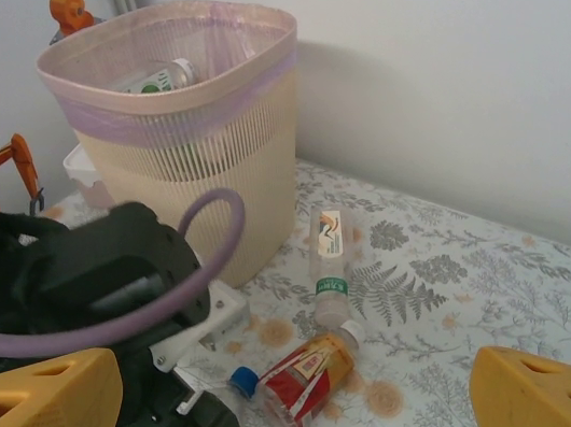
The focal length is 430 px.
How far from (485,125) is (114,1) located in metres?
0.695

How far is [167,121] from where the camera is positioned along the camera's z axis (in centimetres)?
38.6

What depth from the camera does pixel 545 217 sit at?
0.644 m

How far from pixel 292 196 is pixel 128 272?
1.381 feet

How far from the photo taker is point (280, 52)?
43.6cm

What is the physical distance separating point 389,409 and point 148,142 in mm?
367

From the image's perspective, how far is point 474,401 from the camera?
0.306 feet

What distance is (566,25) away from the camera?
490 mm

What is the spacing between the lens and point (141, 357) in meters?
0.269

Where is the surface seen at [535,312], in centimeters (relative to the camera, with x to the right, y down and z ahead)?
(30.9, 12.2, 51.3)

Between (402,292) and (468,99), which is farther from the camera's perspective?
(468,99)

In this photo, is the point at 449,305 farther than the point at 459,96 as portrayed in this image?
No

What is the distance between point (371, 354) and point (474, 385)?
0.421 m

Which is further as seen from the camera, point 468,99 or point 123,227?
point 468,99

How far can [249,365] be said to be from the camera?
0.495 meters

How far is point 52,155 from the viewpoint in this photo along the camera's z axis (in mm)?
805

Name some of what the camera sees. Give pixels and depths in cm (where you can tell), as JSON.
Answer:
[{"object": "beige bin", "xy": [218, 164], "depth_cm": 43.7}, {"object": "clear bottle", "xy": [330, 265]}]

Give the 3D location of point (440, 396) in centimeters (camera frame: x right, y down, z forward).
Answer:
(16.6, 19.6, 44.8)
